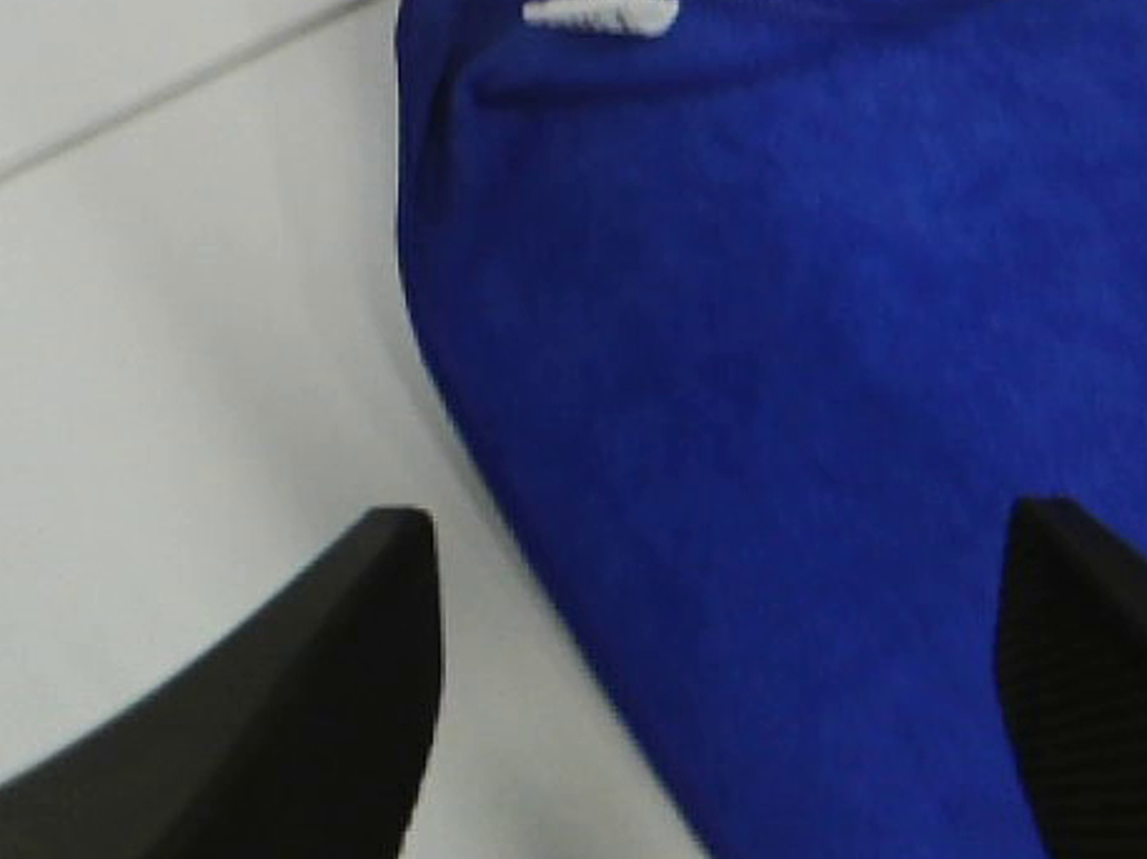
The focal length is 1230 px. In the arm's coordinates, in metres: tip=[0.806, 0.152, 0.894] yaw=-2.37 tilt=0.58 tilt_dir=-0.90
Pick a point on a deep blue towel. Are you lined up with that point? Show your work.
Deep blue towel: pixel (1083, 171)
Spot straight below the gripper: (648, 563)
Gap right in the picture ≈ 0.108 m
Gap up in the picture ≈ 0.098 m
Picture right, in the arm's axes = (cos(yaw), sin(yaw)) = (cos(-2.37), sin(-2.37)) = (-0.717, -0.697)
Picture up, in the arm's axes = (-sin(yaw), cos(yaw)) = (0.697, -0.717)
Move = gap right * picture right + gap up * picture up = 0.108 * (-0.717, -0.697) + 0.098 * (0.697, -0.717) = (-0.009, -0.146) m
New position = tip + move = (0.806, 0.152) + (-0.009, -0.146) = (0.797, 0.006) m
Distance to move = sqrt((-0.009)^2 + (-0.146)^2) = 0.146 m
Lined up (within 0.02 m)? 0.146 >= 0.02, so no
